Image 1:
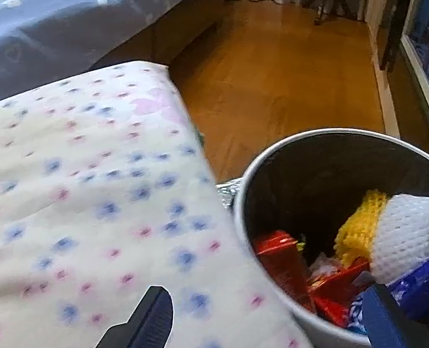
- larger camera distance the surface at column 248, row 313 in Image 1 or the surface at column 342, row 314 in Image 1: surface at column 342, row 314 in Image 1
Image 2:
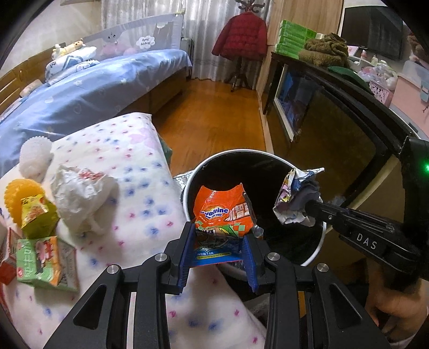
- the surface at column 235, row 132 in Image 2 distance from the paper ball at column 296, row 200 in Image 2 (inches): 43.0
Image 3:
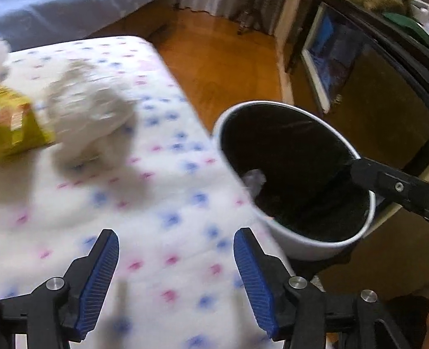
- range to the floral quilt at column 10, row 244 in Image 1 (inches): 7.4
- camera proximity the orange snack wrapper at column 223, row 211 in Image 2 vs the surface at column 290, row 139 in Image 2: orange snack wrapper at column 223, row 211 in Image 2
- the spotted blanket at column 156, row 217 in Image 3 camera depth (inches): 6.1
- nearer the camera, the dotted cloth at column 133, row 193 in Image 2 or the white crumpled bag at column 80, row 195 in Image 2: white crumpled bag
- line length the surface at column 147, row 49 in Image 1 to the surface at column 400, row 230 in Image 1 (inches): 41.8
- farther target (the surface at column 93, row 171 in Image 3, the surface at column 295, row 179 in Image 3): surface at column 295, row 179 in Image 3
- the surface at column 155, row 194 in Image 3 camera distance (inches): 6.5
